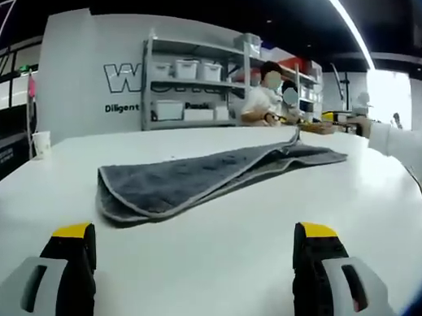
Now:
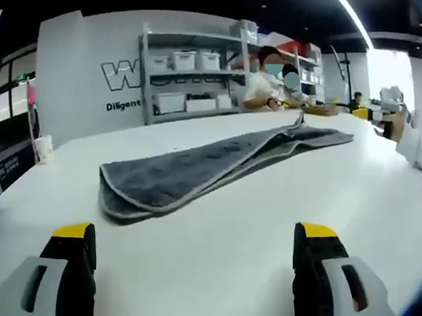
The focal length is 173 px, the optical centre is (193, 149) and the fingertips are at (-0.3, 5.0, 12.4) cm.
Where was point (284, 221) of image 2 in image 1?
[280, 232]
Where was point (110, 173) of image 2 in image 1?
[108, 176]
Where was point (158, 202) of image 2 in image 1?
[155, 208]
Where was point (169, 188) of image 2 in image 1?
[166, 195]
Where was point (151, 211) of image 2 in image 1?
[149, 216]
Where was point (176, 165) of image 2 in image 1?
[173, 173]
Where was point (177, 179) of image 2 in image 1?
[174, 187]
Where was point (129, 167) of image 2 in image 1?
[128, 172]
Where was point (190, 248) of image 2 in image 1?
[187, 253]
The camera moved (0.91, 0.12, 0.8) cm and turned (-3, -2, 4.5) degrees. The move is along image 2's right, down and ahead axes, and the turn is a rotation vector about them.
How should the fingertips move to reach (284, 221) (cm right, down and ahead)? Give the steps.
In image 1: (280, 232)
Lens distortion: too large to triangulate
Estimated depth ≈ 15.2 cm
Right of the camera ≈ 9.6 cm
Down from the camera ≈ 7.5 cm
Offset = (right, down, depth) − fingertips = (9.6, 7.5, 15.2) − (-0.3, 5.0, 12.4) = (9.9, 2.5, 2.8) cm
Between the fingers? no
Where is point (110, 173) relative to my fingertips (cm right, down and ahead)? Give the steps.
In image 1: (108, 176)
Lens distortion: too large to triangulate
Estimated depth ≈ 24.6 cm
Right of the camera ≈ -12.9 cm
Down from the camera ≈ 3.7 cm
Offset = (right, down, depth) − fingertips = (-12.9, 3.7, 24.6) − (-0.3, 5.0, 12.4) = (-12.6, -1.3, 12.2) cm
Between the fingers? no
